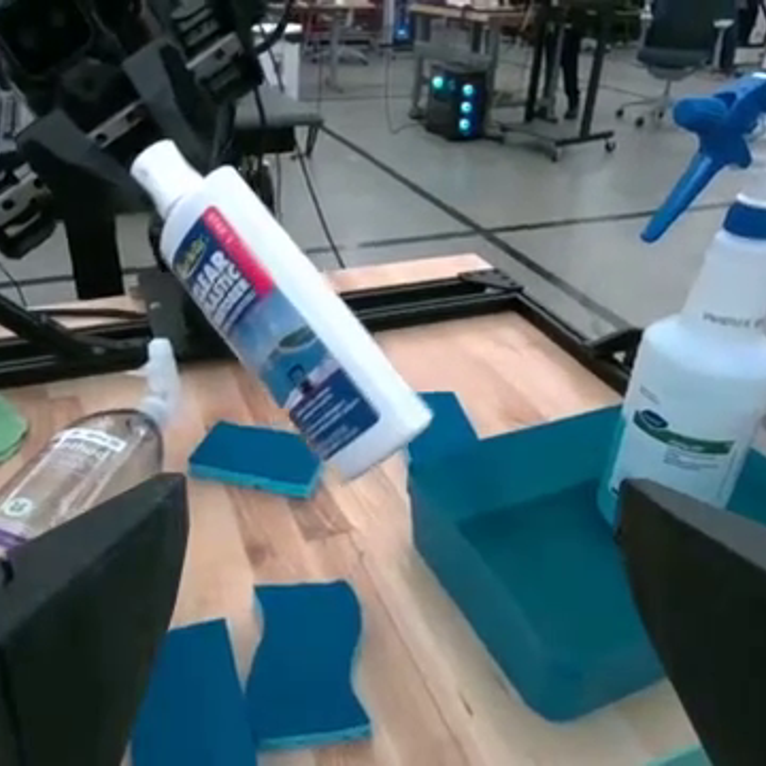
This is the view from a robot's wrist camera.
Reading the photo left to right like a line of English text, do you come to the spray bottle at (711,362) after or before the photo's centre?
after
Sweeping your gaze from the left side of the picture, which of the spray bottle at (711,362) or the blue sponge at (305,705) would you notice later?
the spray bottle
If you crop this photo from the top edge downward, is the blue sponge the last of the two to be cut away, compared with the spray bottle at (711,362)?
yes
